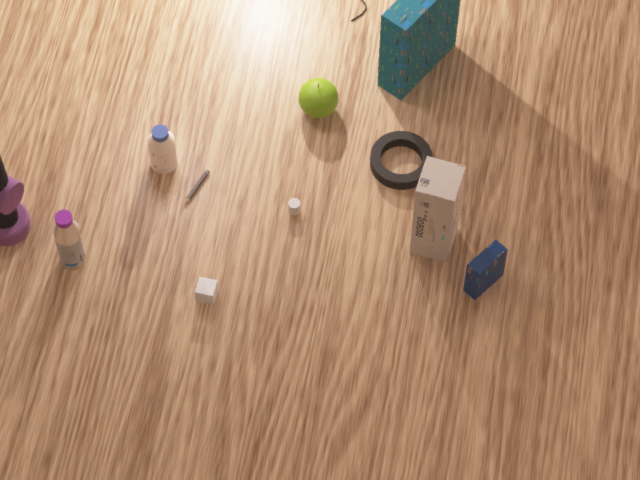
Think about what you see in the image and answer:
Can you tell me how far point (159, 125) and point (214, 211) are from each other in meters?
0.181

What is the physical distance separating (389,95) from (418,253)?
1.140ft

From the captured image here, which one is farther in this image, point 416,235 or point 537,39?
point 537,39

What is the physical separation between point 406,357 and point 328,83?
0.548 m

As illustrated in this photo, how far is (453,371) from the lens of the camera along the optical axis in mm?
3042

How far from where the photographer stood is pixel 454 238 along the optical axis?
3172mm

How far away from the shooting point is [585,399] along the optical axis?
301.6cm

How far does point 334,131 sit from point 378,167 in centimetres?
12.5

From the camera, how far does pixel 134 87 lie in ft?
10.966

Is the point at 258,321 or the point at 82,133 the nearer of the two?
the point at 258,321

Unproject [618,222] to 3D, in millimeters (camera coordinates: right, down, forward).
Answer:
(532, -31, 3196)

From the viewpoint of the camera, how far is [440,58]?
11.060 feet

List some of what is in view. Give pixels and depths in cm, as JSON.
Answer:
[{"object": "cube", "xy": [206, 290], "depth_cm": 308.3}]

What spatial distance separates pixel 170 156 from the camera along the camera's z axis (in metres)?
3.206

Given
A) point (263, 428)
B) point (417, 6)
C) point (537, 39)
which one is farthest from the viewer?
point (537, 39)

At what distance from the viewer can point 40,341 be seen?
10.062 feet

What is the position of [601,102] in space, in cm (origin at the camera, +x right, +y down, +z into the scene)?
(52.2, -25.5, 333.0)

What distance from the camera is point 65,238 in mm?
3050
